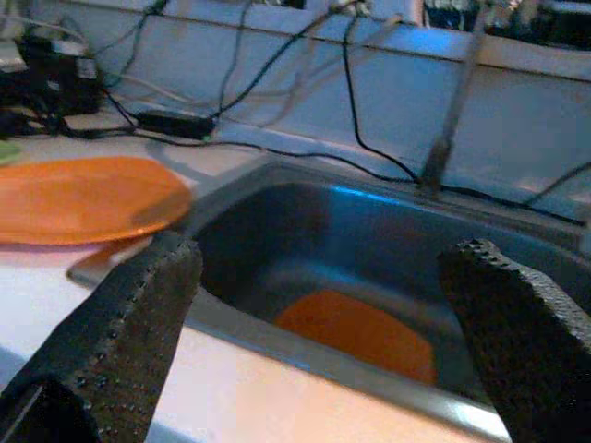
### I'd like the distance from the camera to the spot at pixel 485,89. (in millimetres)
about 546 millimeters

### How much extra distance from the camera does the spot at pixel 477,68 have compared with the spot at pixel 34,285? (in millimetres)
about 260 millimeters

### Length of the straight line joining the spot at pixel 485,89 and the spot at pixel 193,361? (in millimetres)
about 545 millimeters

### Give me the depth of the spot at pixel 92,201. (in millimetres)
about 401 millimeters

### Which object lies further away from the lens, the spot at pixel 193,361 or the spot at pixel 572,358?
the spot at pixel 193,361

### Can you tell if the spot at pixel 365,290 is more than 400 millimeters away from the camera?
yes

